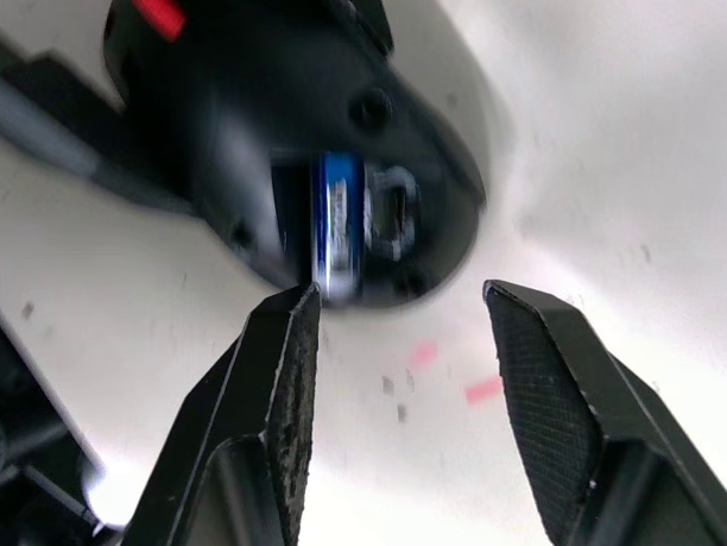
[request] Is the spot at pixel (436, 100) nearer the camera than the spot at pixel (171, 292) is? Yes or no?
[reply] Yes
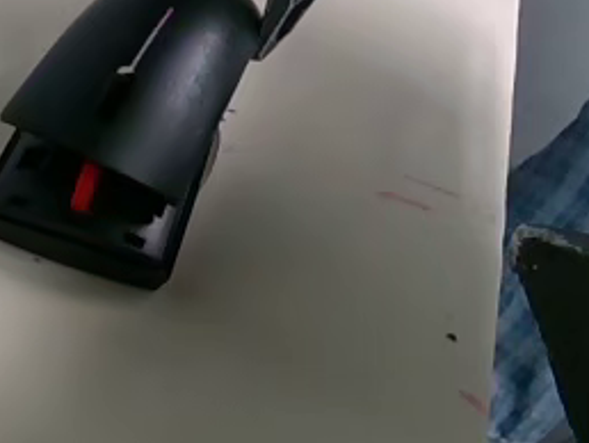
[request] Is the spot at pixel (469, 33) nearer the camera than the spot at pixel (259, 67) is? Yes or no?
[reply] No
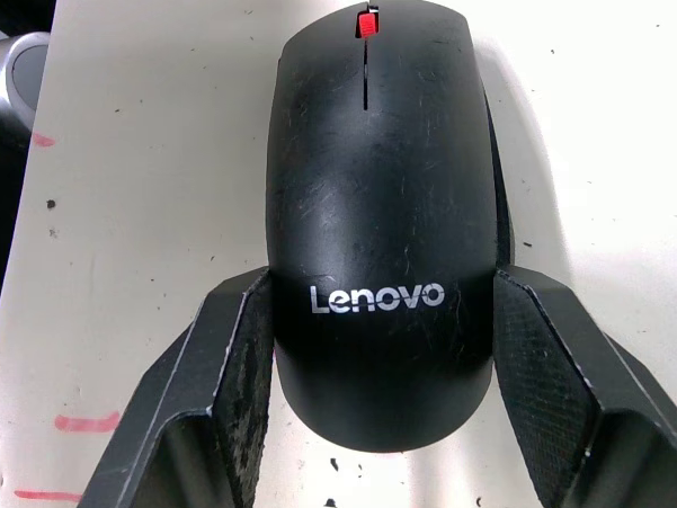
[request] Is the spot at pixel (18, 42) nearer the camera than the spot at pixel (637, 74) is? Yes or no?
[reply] No
